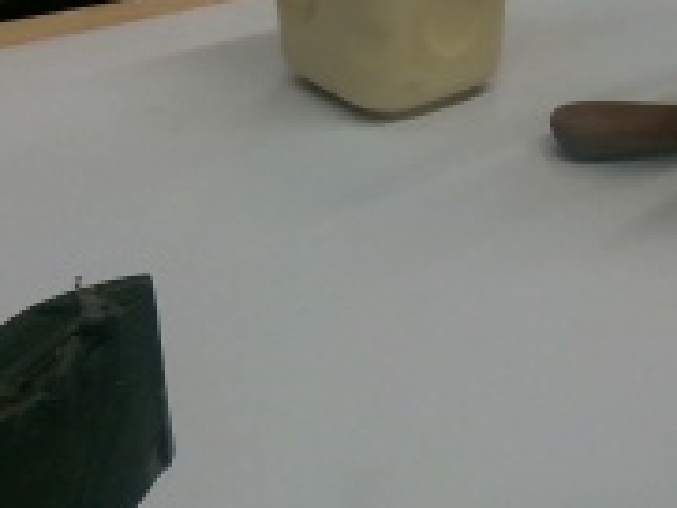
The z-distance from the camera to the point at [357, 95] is 35 cm.
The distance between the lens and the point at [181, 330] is 25 cm.
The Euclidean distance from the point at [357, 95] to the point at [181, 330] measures 15 cm.
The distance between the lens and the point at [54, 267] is 28 cm.
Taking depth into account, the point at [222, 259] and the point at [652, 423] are 15 cm apart.
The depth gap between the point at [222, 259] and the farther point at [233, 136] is 7 cm.
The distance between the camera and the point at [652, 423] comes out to 20 cm.
